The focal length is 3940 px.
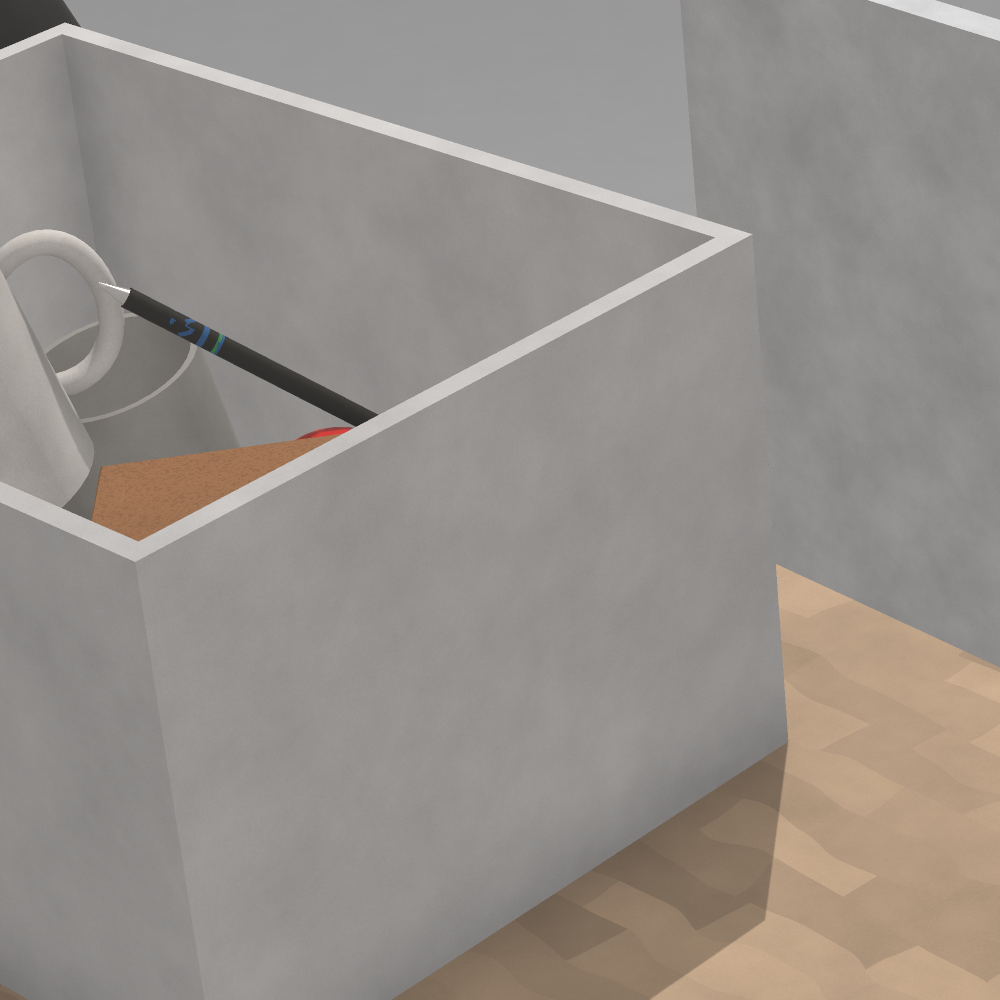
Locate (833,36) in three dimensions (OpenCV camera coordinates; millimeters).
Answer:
(169, -235, 1999)

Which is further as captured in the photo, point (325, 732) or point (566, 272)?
point (566, 272)

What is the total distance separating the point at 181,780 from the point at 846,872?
0.285m

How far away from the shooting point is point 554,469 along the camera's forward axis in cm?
141.0

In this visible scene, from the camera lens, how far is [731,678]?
151.8 cm

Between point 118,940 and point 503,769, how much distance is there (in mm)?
156

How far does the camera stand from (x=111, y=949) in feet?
4.555

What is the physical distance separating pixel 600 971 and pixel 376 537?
0.632 ft

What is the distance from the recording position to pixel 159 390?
1547 mm

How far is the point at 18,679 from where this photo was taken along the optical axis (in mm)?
1359

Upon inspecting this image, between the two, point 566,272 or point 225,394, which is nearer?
point 566,272

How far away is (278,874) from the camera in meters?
1.365

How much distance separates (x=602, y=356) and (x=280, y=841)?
209mm

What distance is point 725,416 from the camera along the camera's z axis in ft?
4.826

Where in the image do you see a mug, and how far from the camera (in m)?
[31, 386], 1.480 m

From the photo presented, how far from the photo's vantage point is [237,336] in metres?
1.698

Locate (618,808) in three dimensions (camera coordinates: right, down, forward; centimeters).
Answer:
(4.5, 11.7, 149.0)

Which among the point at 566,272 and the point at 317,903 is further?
the point at 566,272
